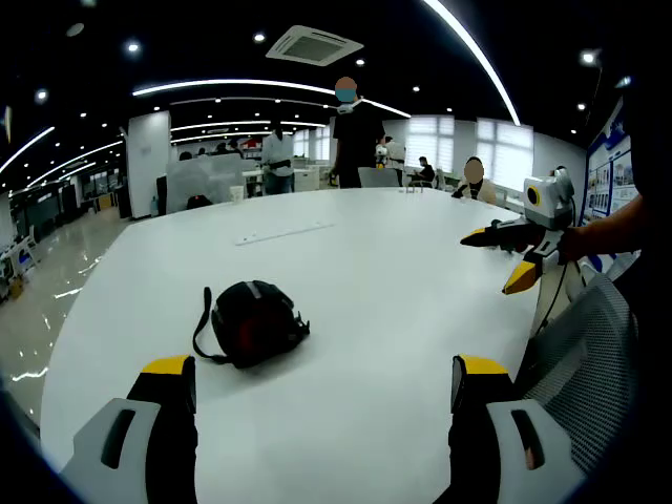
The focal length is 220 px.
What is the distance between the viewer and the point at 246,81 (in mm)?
2936

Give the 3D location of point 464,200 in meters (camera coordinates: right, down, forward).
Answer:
(1.042, -0.437, 1.458)

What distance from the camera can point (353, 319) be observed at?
29.6cm

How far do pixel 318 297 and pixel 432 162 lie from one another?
20.485ft

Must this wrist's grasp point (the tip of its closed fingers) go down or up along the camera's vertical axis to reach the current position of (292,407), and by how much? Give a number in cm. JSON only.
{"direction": "down", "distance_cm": 8.7}

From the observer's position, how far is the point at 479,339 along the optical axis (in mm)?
244

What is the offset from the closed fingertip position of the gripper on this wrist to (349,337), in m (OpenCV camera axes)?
(0.020, 0.044, 0.150)

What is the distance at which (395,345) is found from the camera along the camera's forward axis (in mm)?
251

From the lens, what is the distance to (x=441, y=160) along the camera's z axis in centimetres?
498.3

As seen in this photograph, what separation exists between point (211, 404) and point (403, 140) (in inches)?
282.69

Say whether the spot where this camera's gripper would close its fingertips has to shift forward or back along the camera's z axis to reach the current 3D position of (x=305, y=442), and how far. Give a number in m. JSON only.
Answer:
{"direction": "forward", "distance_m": 0.027}

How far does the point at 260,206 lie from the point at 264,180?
7.373 feet

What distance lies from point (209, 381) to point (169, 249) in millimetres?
466

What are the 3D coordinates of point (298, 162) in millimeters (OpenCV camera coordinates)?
(-747, -2215, 4867)

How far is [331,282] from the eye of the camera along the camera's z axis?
0.381 meters

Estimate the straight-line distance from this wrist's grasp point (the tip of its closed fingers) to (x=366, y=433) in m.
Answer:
0.111

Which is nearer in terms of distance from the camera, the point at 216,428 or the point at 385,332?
the point at 216,428

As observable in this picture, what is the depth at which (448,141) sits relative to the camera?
4.619m

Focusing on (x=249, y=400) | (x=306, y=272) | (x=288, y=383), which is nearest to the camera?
(x=249, y=400)

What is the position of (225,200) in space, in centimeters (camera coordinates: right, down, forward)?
(-56.2, -30.1, 106.6)

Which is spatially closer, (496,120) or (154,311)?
(154,311)

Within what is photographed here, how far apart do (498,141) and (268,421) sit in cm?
584.3

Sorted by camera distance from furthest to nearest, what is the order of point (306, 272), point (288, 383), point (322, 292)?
point (306, 272) → point (322, 292) → point (288, 383)

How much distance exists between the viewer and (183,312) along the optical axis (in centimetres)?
28.4

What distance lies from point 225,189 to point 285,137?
2021 millimetres

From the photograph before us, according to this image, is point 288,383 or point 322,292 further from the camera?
point 322,292

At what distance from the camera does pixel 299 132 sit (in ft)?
17.742
